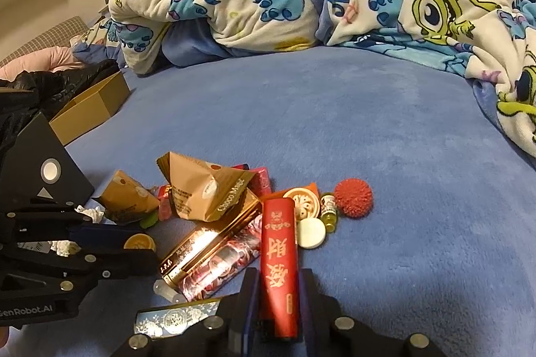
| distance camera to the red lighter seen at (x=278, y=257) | 121 millimeters |
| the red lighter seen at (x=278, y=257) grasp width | 18 millimeters |
